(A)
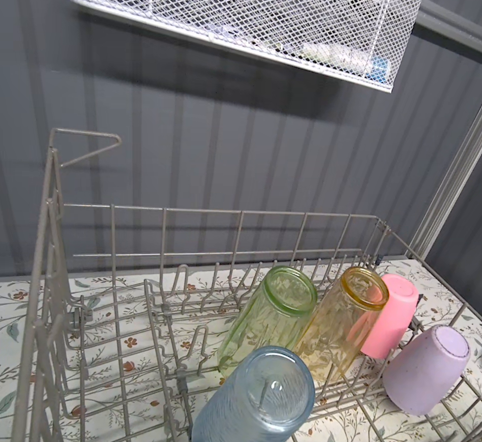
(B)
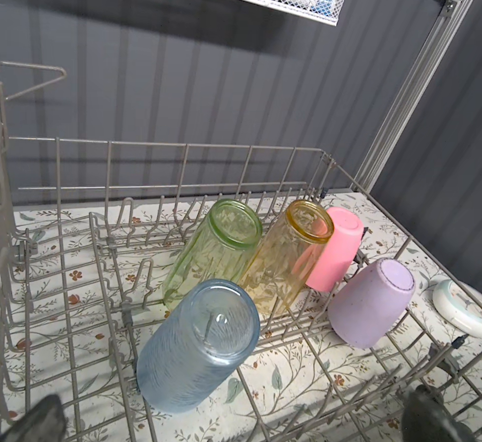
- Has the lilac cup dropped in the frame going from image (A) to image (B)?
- no
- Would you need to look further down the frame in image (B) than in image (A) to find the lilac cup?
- no
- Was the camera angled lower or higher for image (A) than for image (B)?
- higher
